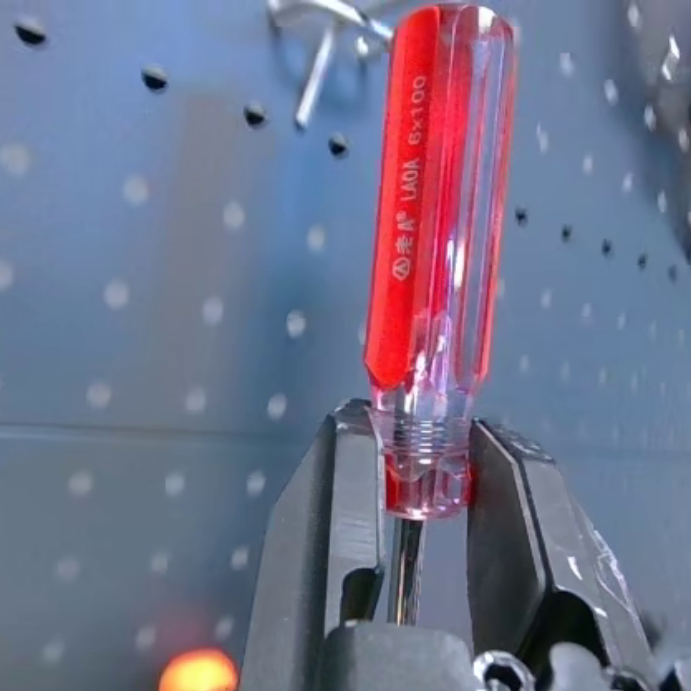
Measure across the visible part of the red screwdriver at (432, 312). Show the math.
Real span ≈ 3.2 cm
Edges: (370, 307), (491, 318)
Span in pixels = √((491 - 370)² + (318 - 307)²) = 121 px
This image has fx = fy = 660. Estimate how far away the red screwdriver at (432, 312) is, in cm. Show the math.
Distance from the camera = focal length × real span / span in pixels = 660 × 3.2 / 121 = 17.5 cm
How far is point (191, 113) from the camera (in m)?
0.147
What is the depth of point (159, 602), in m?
0.174
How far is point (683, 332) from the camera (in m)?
0.276
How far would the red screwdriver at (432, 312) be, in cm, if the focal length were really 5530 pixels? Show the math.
Distance from the camera = focal length × real span / span in pixels = 5530 × 3.2 / 121 = 146.2 cm
